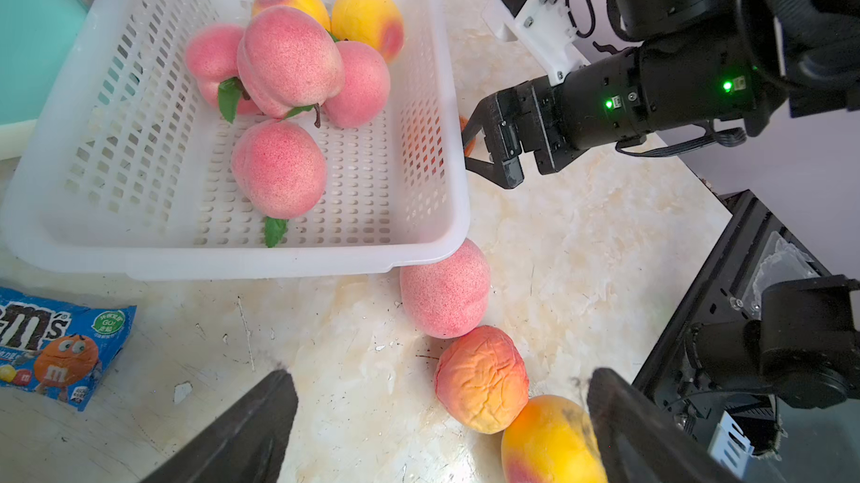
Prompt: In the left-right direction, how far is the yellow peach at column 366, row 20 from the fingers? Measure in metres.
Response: Left 0.073 m

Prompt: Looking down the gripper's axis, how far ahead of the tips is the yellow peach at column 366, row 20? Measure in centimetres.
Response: Approximately 31.7 cm

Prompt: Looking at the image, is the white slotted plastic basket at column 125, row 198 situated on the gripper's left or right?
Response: Left

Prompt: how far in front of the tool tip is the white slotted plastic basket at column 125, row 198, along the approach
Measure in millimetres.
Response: Approximately 139 mm

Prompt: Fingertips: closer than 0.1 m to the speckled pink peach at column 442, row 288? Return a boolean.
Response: False

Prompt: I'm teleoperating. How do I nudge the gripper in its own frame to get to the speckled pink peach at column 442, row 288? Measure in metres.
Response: Right 0.004 m, down 0.070 m, forward 0.127 m

